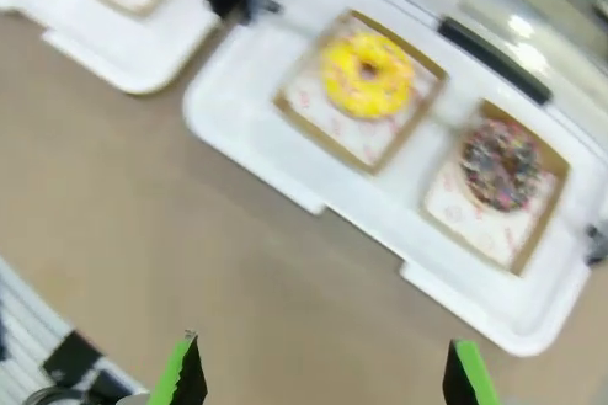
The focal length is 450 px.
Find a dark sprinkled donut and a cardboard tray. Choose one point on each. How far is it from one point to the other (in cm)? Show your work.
Dark sprinkled donut: at (501, 159), depth ≈ 41.8 cm
Cardboard tray: at (323, 138), depth ≈ 44.8 cm
Difference across the image ≈ 18.2 cm
Depth difference = 44.8 - 41.8 = 3.0 cm
Total distance = √(difference across the image² + depth difference²) = √(18.2² + 3.0²) = 18.4 cm
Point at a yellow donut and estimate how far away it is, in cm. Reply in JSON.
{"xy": [367, 70], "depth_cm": 43.4}
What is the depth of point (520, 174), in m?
0.418
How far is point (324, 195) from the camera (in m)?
0.447
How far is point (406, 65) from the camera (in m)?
0.432
